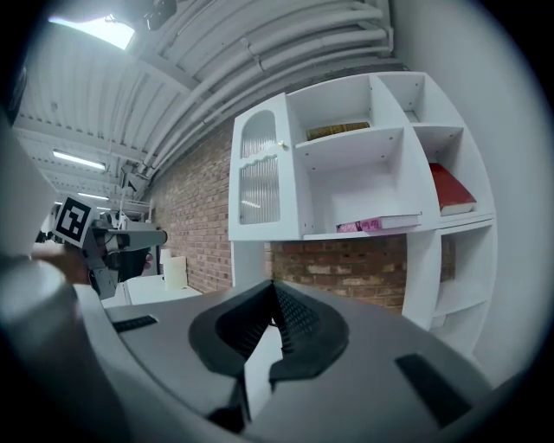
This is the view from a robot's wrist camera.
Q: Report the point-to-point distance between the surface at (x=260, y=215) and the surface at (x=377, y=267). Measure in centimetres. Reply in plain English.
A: The vector from the surface at (x=260, y=215) to the surface at (x=377, y=267) has a length of 59.9 centimetres.
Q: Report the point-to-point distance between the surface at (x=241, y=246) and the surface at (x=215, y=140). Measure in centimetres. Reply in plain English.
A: The vector from the surface at (x=241, y=246) to the surface at (x=215, y=140) has a length of 128.9 centimetres.
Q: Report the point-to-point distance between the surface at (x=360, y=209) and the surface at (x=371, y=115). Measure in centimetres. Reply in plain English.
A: The vector from the surface at (x=360, y=209) to the surface at (x=371, y=115) has a length of 50.3 centimetres.
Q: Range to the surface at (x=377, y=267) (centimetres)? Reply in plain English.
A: The distance between the lens and the surface at (x=377, y=267) is 51.2 centimetres.
